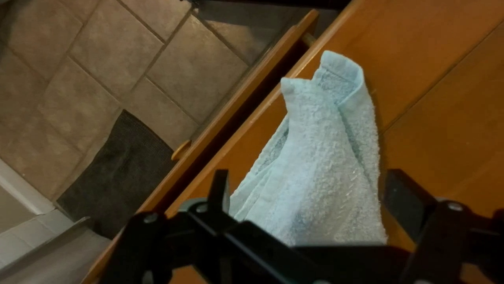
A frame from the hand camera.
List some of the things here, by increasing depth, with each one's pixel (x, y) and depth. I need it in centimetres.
light blue towel: [315, 181], 21.5 cm
wooden drawer: [434, 77], 21.5 cm
wooden drawer: [253, 90], 36.6 cm
dark gray floor mat: [133, 160], 126.0 cm

